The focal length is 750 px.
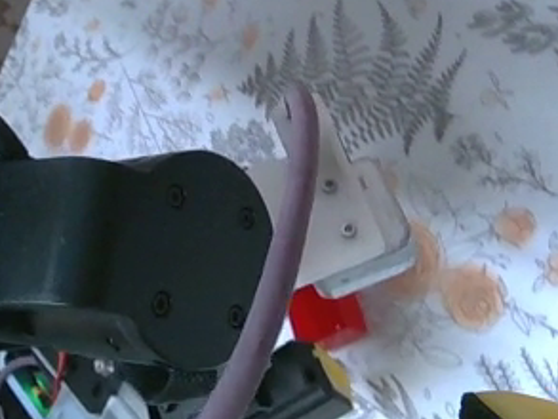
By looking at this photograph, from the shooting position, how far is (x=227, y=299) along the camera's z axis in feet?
0.64

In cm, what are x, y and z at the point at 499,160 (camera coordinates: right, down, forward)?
(10.4, -2.4, 36.1)

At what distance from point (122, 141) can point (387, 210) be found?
32.6 centimetres

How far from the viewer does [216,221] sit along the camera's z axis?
193mm

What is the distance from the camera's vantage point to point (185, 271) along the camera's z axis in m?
0.18

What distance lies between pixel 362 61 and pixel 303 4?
0.07 meters

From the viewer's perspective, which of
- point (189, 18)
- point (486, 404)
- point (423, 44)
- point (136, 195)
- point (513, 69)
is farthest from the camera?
point (189, 18)

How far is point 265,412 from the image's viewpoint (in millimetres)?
311

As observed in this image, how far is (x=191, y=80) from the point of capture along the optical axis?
52.0 centimetres

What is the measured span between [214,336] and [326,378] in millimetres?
127

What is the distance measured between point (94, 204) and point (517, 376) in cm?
23.5

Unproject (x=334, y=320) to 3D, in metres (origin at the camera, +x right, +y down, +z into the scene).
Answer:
(0.026, 0.054, 0.377)

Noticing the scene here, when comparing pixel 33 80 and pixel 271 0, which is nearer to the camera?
pixel 271 0

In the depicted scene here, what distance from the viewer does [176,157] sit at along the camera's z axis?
0.603 feet

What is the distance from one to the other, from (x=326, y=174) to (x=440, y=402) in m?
0.14

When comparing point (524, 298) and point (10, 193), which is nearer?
point (10, 193)

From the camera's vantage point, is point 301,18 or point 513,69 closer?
point 513,69

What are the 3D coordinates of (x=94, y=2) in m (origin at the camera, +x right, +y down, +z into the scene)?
(-0.162, -0.181, 0.628)

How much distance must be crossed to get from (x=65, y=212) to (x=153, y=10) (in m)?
0.43

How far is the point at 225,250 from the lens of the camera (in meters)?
0.20

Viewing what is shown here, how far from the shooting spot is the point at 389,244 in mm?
284

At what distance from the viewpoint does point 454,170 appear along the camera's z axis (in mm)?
376

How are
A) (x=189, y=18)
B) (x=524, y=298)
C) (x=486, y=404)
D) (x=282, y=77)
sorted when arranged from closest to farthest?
(x=486, y=404) → (x=524, y=298) → (x=282, y=77) → (x=189, y=18)
